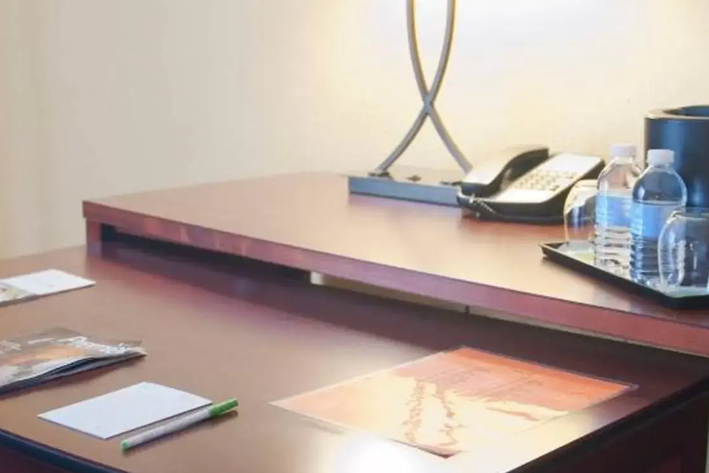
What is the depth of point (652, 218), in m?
1.355
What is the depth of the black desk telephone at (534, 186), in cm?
177.2
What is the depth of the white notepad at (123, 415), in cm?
122.1
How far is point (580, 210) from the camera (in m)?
1.626
